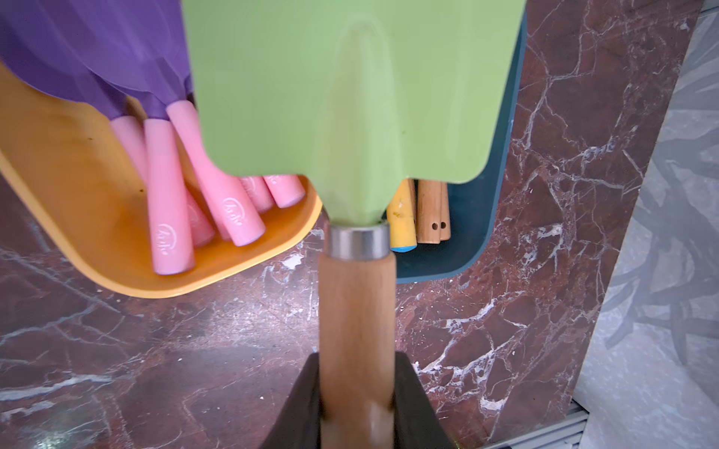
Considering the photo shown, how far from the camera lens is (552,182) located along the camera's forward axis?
0.357 m

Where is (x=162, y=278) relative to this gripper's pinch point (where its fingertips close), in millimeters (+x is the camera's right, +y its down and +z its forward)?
(-139, -14, 84)

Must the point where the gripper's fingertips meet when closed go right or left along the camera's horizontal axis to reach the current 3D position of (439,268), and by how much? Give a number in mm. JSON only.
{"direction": "right", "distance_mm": 82}

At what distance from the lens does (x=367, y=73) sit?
0.184ft

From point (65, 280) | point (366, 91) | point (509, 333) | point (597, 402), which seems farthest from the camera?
point (597, 402)

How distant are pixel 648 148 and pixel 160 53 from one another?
0.647 metres

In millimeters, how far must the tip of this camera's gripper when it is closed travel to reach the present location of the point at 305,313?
200

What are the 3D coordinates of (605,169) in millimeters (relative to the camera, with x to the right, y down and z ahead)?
(380, -77, 385)

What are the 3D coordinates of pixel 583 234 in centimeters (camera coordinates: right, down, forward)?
(36.2, 1.6, 40.4)

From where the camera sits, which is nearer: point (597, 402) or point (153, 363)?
point (153, 363)

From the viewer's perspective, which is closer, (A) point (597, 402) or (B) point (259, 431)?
(B) point (259, 431)

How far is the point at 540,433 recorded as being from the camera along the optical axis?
1.647 ft

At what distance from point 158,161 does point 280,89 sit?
0.169 metres

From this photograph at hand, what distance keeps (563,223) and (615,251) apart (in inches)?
6.14

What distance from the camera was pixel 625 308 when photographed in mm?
490

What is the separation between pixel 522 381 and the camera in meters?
0.444

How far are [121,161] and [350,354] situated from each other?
9.46 inches

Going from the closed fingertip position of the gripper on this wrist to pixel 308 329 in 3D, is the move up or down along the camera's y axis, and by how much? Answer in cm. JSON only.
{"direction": "down", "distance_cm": 6.3}

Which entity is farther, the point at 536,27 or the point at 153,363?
the point at 536,27

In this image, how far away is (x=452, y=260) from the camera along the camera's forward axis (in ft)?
0.856

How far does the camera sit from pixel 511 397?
44.4 cm

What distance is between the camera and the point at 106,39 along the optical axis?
16.1cm

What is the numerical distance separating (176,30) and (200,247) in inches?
5.75

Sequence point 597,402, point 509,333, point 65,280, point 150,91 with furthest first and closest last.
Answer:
point 597,402 → point 509,333 → point 65,280 → point 150,91

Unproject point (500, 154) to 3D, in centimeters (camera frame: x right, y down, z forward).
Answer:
(13.5, -6.1, 23.8)

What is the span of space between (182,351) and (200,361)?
0.063ft

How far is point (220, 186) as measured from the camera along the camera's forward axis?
0.181 m
